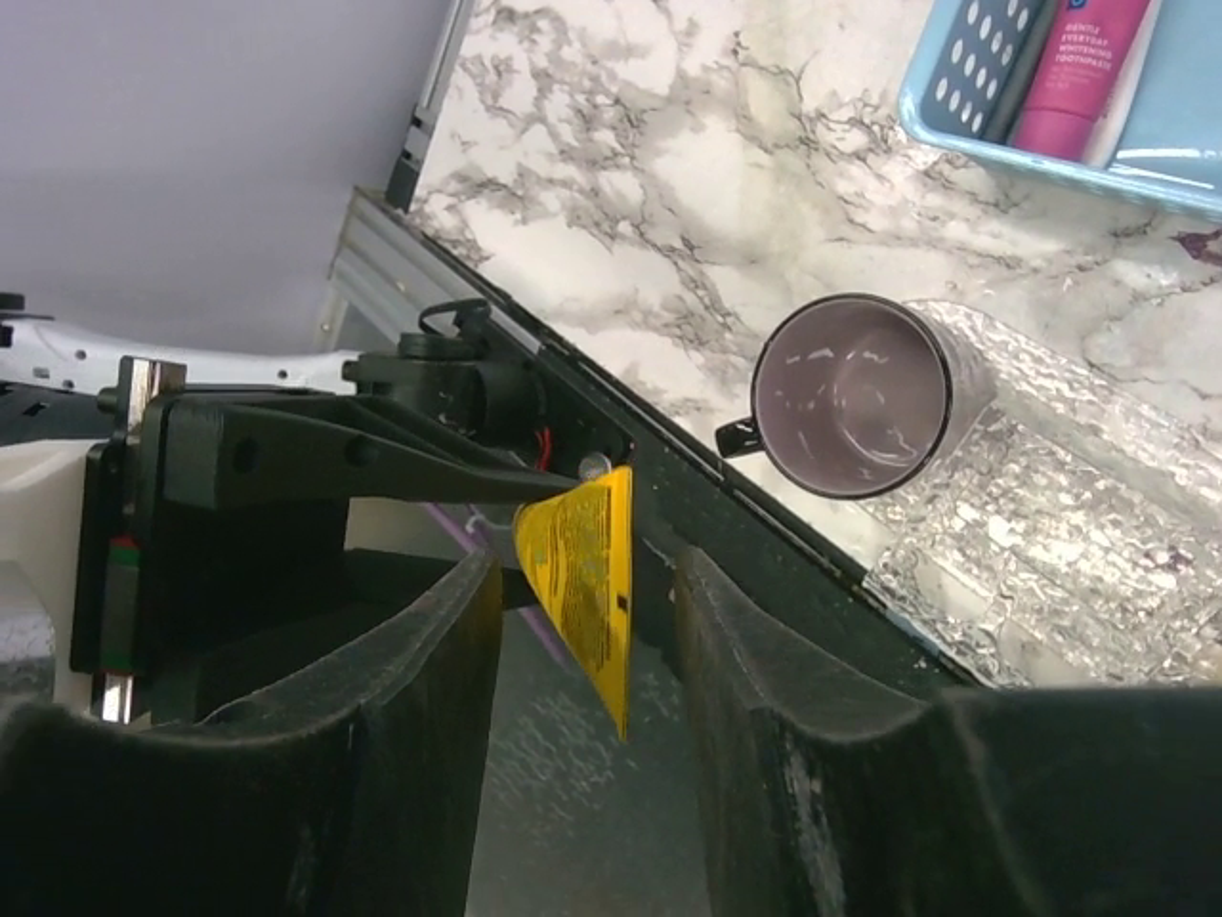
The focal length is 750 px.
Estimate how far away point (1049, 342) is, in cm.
35.0
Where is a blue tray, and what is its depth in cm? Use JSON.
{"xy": [1165, 167], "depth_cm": 31.5}
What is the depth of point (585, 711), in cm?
55.0
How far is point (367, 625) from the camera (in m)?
0.196
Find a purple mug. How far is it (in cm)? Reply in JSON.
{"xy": [867, 392], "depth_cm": 39.5}
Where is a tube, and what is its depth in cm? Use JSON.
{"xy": [1093, 37], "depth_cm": 30.3}
